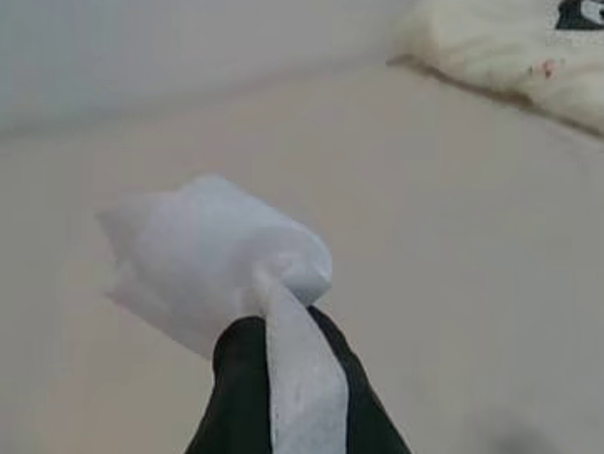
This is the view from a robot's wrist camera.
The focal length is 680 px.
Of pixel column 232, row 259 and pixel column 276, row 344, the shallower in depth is pixel column 276, row 344.
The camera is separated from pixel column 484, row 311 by 45.8 cm.
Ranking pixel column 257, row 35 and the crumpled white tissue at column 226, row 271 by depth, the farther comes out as pixel column 257, row 35.
